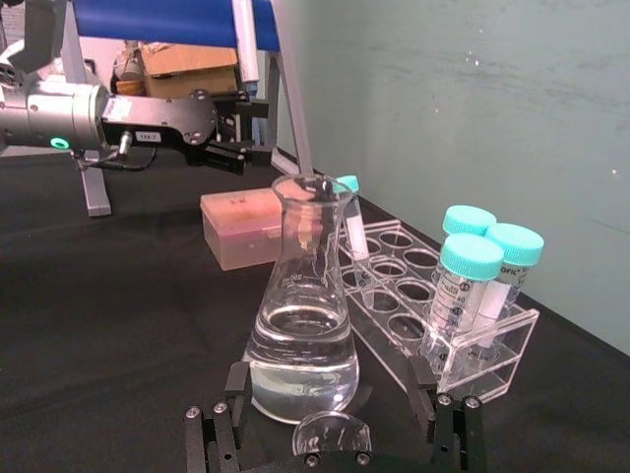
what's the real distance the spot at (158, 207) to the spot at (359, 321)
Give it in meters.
0.331 m

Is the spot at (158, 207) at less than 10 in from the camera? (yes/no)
no

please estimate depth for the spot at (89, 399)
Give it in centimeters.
25.7 cm

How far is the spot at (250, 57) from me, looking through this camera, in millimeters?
522 mm

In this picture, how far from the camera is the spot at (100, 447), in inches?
9.0 in

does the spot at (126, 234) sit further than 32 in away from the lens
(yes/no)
no

